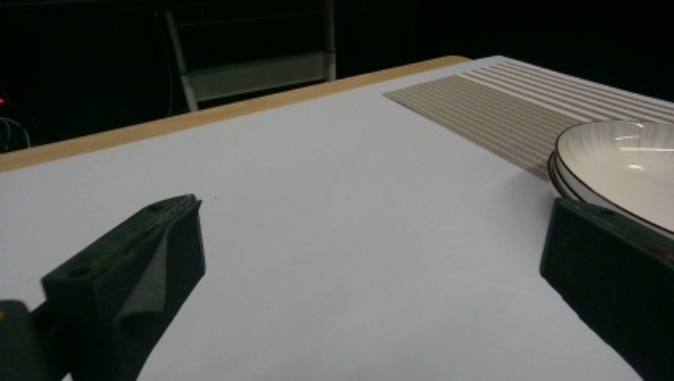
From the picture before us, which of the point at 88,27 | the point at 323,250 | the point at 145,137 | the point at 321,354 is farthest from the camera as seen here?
the point at 88,27

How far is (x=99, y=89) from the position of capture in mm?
1388

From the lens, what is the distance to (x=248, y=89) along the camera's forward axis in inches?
67.18

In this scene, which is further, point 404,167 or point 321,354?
point 404,167

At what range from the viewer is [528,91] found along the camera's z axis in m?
0.496

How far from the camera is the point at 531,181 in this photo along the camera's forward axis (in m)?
0.320

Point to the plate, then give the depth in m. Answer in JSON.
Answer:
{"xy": [628, 164], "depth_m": 0.311}

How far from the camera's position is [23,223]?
0.282 meters

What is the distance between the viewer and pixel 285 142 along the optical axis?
1.271 feet

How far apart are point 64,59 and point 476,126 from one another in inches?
62.31

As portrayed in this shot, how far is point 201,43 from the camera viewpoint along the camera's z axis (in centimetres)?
152.3

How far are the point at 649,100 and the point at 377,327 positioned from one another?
519mm

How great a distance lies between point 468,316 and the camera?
0.207m

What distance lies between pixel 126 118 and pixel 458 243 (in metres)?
1.606

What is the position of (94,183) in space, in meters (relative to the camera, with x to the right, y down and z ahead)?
(-0.232, -0.007, 0.328)

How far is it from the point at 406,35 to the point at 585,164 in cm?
131.9

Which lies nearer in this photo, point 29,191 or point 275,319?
point 275,319

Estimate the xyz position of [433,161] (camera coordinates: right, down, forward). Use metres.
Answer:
(0.097, -0.030, 0.350)
